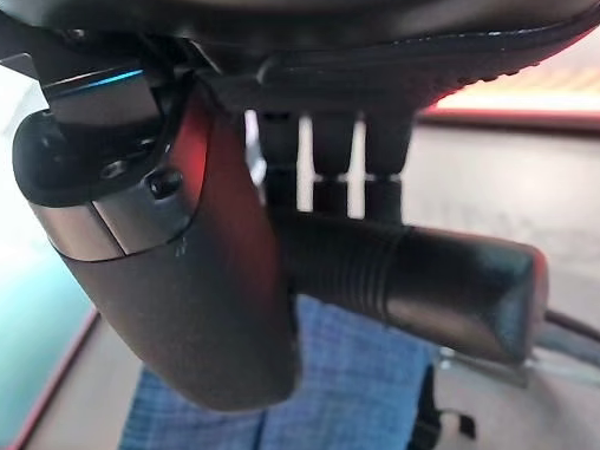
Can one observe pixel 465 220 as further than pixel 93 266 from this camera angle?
Yes

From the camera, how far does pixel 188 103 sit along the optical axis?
0.061 meters

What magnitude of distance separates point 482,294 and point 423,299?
0.041ft

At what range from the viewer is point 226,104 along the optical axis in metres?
0.081

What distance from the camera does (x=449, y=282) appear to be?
0.273ft

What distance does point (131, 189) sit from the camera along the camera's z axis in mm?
54

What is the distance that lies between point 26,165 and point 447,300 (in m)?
0.088

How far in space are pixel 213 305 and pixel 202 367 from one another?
0.066 ft

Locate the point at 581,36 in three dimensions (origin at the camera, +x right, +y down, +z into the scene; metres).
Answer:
(0.047, -0.032, 0.061)

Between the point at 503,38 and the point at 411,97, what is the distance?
2.1 cm

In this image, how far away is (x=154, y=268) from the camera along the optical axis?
0.208 ft

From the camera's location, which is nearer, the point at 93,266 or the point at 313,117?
the point at 93,266

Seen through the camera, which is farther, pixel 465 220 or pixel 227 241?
pixel 465 220

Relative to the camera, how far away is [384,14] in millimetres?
50

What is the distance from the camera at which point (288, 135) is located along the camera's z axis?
122 mm

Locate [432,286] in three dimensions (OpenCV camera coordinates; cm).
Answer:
(3.1, 1.4, 8.5)

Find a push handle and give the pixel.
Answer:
(417, 279)

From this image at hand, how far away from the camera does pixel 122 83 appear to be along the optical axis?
54 millimetres
